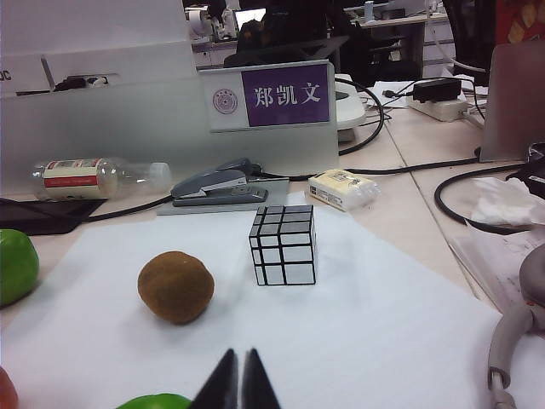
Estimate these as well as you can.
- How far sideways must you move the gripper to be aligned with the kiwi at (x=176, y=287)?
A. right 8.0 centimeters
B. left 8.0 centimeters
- B
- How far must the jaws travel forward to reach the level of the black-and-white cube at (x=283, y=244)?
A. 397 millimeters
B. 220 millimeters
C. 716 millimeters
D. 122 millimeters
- B
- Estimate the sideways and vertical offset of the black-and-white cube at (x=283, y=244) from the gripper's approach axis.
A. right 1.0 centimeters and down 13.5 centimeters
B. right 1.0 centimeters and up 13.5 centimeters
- A
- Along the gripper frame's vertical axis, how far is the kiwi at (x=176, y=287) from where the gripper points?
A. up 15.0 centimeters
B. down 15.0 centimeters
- B
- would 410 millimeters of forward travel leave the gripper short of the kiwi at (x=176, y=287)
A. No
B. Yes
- A
